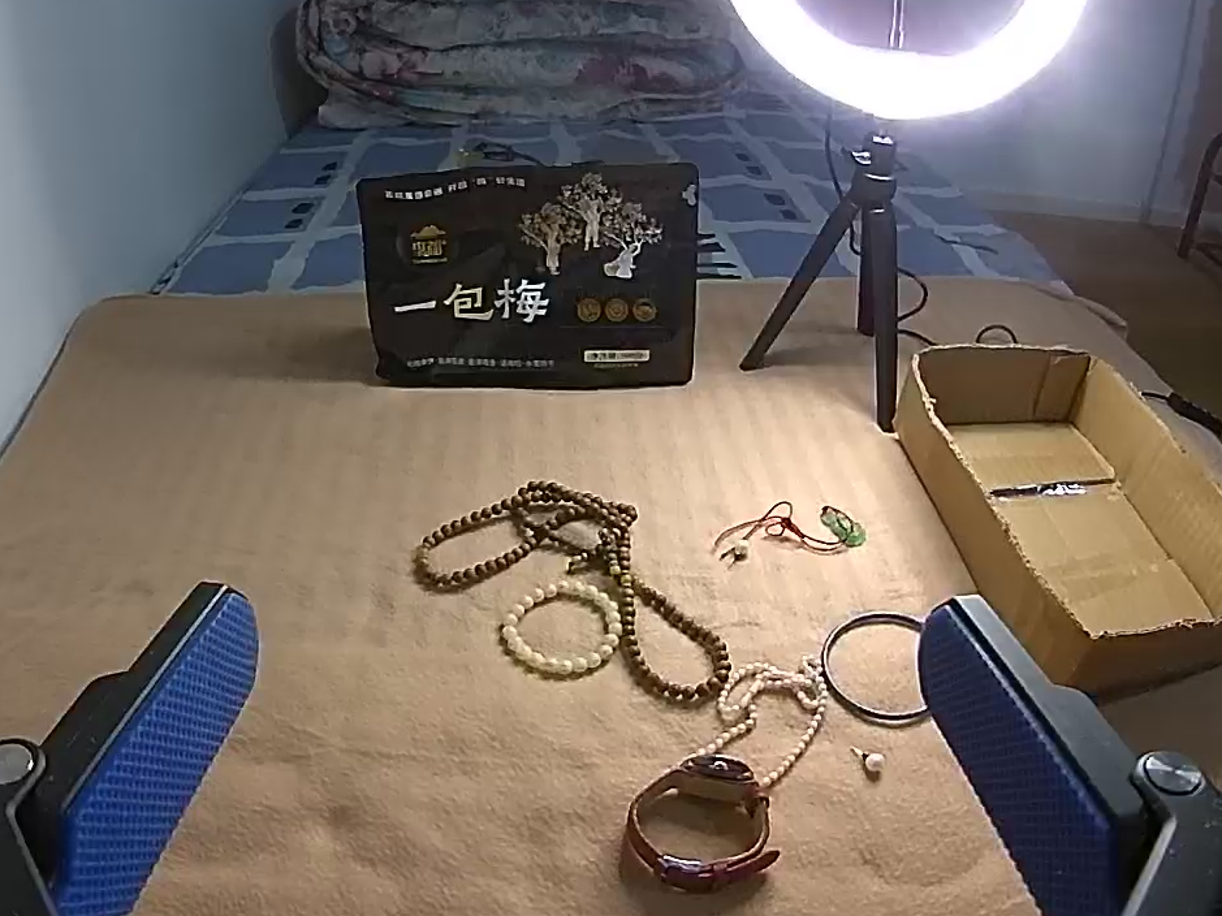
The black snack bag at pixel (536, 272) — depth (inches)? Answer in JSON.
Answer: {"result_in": 22.2}
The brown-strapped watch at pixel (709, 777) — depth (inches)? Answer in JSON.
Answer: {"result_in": 11.9}
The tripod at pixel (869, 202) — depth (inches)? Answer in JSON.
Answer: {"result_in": 20.7}
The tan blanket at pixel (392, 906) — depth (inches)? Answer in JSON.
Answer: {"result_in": 10.4}
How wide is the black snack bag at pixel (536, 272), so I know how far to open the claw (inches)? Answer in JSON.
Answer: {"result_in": 6.2}
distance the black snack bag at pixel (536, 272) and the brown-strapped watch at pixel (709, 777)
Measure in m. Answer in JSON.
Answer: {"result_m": 0.364}
